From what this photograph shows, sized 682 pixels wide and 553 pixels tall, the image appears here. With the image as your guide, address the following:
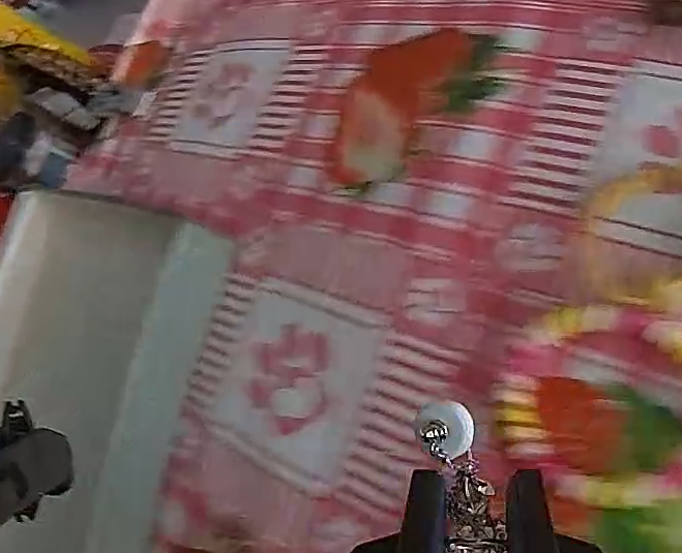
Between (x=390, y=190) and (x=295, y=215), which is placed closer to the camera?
(x=390, y=190)

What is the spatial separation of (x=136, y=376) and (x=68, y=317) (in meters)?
0.133

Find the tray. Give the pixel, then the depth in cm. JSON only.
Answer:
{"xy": [73, 349], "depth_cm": 35.0}

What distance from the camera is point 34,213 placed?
40.7 cm

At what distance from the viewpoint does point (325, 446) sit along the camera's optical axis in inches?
9.26

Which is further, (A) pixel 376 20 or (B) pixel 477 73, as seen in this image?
(A) pixel 376 20

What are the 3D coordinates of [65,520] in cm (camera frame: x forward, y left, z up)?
(31.5, 16.0, -12.9)

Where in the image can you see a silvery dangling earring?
(462, 494)

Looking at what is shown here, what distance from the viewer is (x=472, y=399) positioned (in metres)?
0.207

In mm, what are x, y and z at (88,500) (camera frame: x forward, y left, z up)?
(306, 139, -114)

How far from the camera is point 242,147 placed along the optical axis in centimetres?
32.2

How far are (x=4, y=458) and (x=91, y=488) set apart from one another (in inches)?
5.76

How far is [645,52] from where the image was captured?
208 mm

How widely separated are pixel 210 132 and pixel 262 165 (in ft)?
0.183

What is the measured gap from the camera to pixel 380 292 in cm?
24.1

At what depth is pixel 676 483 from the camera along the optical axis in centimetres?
15.9

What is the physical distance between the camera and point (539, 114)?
0.741 ft

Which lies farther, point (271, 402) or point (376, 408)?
point (271, 402)

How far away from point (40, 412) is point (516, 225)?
0.302m
